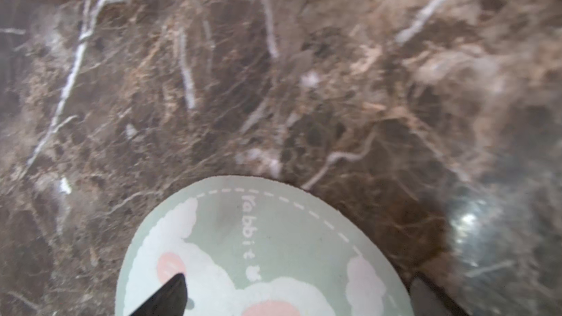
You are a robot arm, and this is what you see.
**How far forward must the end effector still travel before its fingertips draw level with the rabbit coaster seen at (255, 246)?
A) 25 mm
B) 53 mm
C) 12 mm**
C

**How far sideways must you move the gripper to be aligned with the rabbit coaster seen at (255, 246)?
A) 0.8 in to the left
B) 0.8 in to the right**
A

